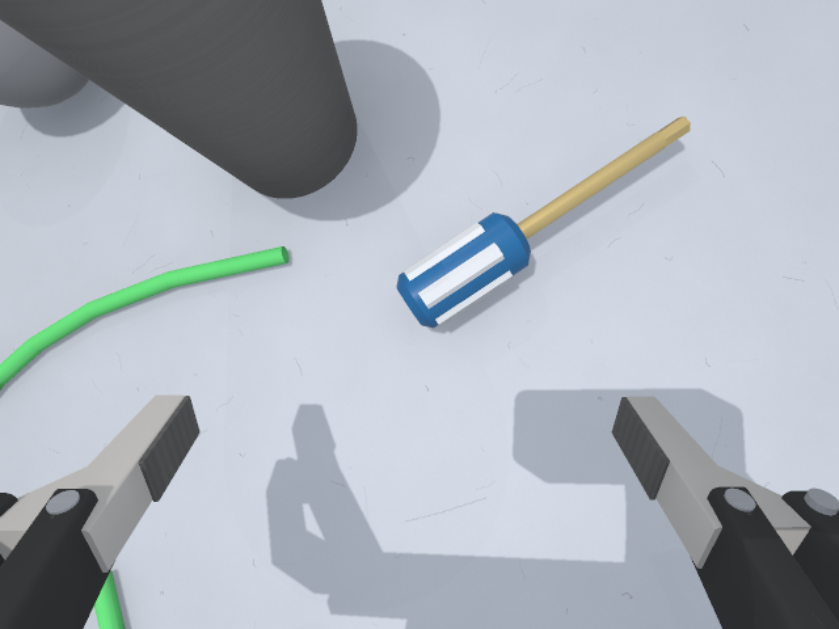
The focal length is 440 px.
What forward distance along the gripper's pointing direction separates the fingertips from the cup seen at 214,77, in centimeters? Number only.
3.7
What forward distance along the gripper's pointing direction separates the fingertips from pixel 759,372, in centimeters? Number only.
2.7
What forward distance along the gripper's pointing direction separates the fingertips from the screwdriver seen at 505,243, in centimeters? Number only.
4.7
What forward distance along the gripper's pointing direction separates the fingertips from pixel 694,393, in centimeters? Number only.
2.6
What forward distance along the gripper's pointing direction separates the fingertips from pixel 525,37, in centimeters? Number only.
12.3
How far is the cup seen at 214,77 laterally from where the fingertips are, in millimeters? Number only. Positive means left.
46
